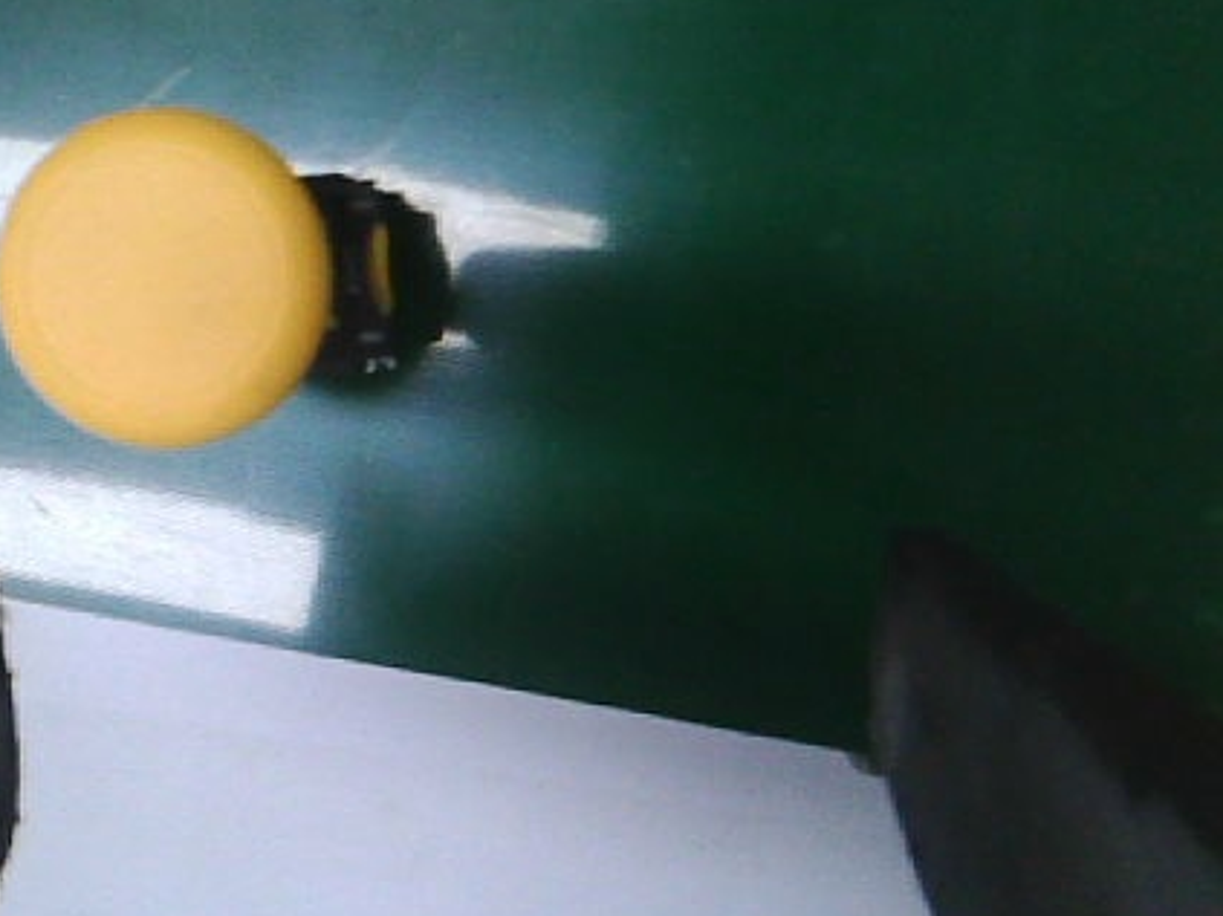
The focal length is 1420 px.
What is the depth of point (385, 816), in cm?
29.7
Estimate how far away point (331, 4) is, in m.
0.23
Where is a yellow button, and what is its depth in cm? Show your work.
Location: (160, 278)
Edges: (163, 108), (163, 446)
Apparent size = 446 − 108 = 338 px
Actual size ≈ 3.2 cm
Distance = focal length × actual size / apparent size = 1420 × 3.2 / 338 = 13.4 cm
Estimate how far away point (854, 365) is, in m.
0.22
